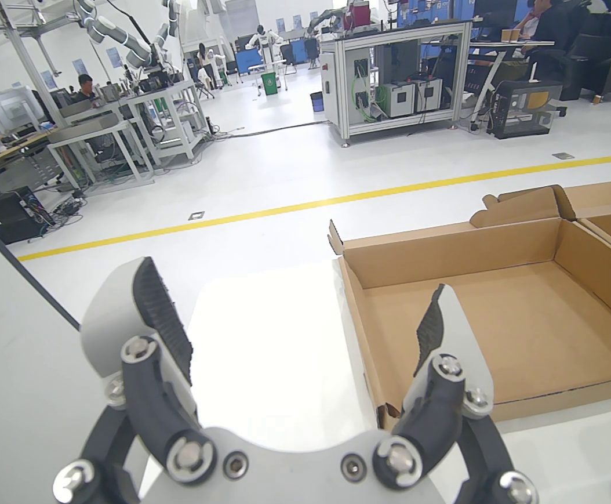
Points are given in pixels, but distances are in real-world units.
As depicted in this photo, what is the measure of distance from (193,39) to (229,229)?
458.2 centimetres

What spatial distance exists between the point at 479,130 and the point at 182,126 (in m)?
3.274

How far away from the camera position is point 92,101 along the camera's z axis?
3376 millimetres

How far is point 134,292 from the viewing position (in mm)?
86

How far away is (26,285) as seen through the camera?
0.428 metres

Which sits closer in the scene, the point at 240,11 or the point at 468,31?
the point at 468,31

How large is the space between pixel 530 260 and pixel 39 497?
2.750ft

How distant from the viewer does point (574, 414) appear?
23.8cm

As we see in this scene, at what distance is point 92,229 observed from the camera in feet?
7.971

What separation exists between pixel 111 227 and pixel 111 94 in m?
2.137

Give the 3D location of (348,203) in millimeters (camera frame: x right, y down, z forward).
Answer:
(309, -352, 2064)

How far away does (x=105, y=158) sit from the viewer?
12.051 ft

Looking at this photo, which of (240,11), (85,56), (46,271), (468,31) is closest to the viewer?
(46,271)

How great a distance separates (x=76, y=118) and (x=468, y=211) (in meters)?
4.311

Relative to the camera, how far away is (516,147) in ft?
7.896

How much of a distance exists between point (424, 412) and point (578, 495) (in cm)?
27.7

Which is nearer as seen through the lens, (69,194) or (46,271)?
(46,271)

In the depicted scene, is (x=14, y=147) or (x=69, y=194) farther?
(x=69, y=194)

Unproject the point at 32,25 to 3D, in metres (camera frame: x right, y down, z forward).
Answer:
(-3.275, -2.753, 3.009)

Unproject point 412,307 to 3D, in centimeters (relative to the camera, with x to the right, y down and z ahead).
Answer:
(14.4, 7.5, 37.4)

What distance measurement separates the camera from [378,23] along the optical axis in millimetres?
2854

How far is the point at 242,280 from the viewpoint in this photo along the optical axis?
1.560 feet

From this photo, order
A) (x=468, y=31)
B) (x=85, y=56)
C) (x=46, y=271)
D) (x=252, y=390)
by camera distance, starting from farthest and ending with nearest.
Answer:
(x=85, y=56) → (x=468, y=31) → (x=46, y=271) → (x=252, y=390)
